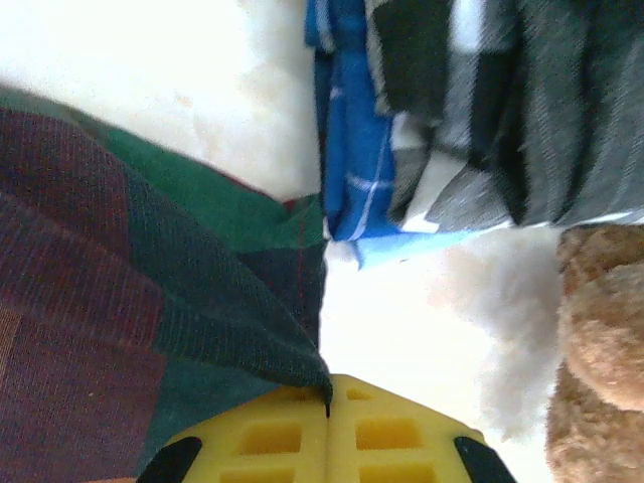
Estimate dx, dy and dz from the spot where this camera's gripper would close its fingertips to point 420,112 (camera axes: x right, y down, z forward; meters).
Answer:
(0.029, -0.075, 0.025)

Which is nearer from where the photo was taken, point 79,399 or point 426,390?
point 79,399

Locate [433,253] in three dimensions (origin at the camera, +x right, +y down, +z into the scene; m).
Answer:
(0.066, 0.004, 0.236)

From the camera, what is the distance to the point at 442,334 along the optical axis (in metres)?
0.25

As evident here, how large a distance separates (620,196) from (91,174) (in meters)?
0.16

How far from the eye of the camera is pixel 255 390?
18.0 centimetres

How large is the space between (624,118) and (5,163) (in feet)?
0.58

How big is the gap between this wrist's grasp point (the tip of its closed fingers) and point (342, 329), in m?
0.12

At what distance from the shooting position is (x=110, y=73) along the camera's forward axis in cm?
14.9

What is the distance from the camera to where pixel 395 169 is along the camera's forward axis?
149 millimetres

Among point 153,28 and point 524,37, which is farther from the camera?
point 153,28

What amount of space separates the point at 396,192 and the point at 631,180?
0.07 metres

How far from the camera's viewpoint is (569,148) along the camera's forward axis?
3.85 inches

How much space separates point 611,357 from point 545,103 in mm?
144

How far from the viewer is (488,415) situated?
0.28m

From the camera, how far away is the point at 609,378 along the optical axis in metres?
0.18

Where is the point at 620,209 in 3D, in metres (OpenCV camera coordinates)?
(0.082, -0.010, 0.108)

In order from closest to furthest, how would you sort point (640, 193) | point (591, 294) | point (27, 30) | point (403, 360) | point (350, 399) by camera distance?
point (350, 399) < point (640, 193) < point (27, 30) < point (591, 294) < point (403, 360)

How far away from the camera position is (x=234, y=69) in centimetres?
16.9

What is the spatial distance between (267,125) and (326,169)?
44 mm

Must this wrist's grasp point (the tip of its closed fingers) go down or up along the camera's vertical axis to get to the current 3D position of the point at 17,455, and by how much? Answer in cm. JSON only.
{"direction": "down", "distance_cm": 4.3}

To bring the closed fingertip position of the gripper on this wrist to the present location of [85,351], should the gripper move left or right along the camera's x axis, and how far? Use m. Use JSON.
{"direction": "left", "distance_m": 0.093}

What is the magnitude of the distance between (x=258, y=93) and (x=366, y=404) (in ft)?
0.48

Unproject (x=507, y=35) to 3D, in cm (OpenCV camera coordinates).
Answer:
(4.9, -5.6, 10.4)

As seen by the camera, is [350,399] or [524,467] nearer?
[350,399]

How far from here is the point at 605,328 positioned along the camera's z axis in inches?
7.23

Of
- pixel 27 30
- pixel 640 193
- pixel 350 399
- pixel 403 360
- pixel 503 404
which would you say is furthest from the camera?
pixel 503 404
